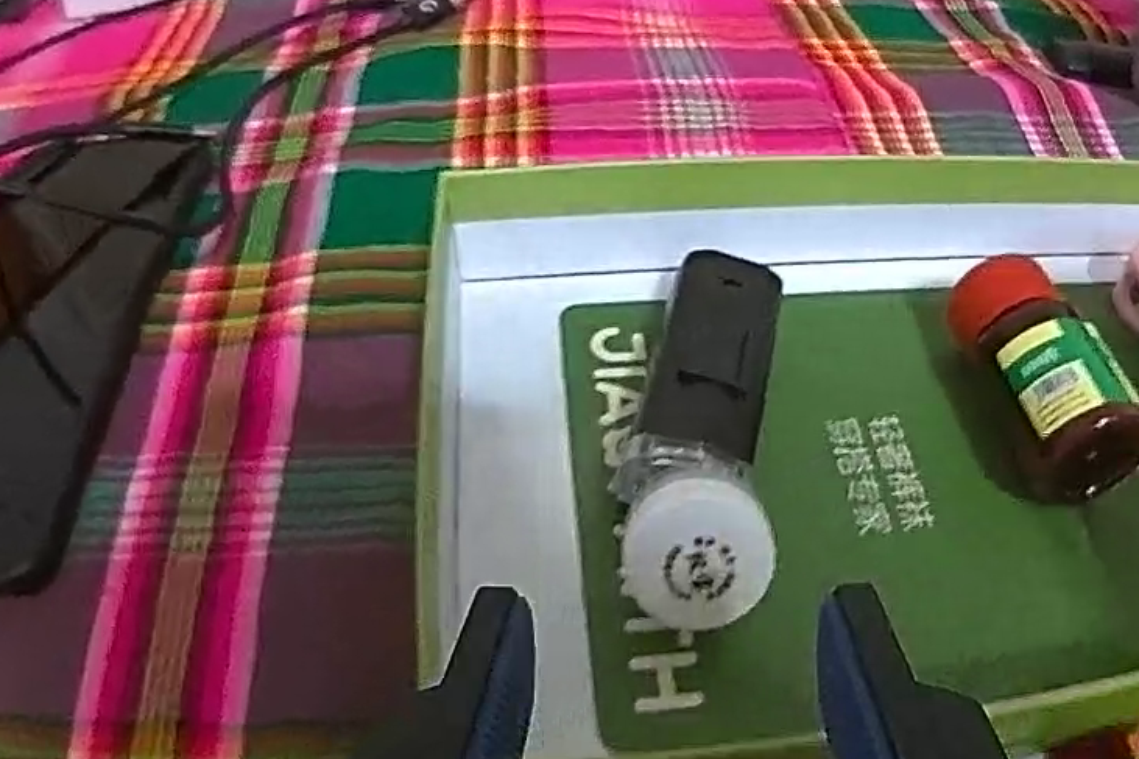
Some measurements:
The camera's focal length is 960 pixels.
Q: For a 5.8cm opening, is the white cap seen at x=698, y=533 narrow enough? Answer yes or no.
A: Yes.
Q: In this picture, how far from the camera is the white cap seen at x=698, y=533? A rough figure will do.
A: 17cm.
